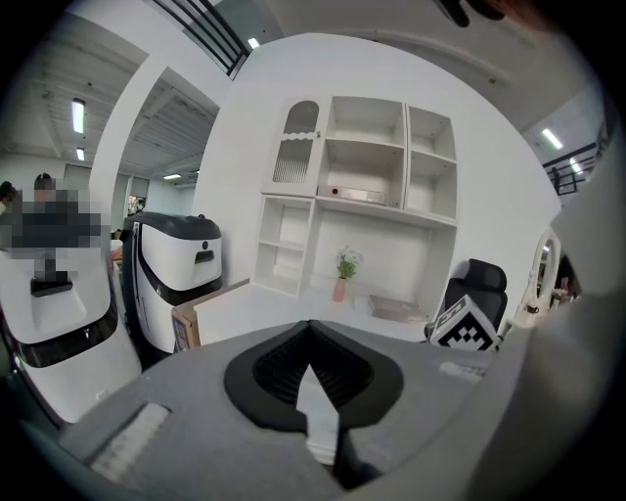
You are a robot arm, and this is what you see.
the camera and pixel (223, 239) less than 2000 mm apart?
Yes
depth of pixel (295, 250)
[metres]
0.992 m
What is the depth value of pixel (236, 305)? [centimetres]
56.0 cm
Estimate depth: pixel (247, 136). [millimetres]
1048 mm
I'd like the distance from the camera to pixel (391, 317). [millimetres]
625 mm
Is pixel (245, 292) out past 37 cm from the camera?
Yes
